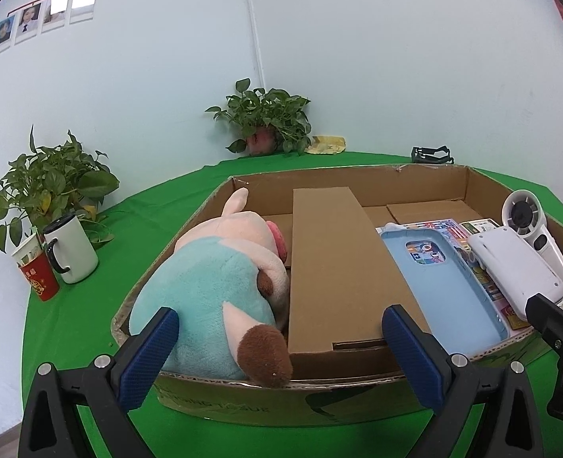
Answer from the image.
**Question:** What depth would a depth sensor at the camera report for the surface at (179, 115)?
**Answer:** 0.850 m

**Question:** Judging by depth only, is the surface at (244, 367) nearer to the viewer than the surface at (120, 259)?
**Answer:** Yes

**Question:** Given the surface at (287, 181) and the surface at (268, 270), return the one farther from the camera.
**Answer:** The surface at (287, 181)

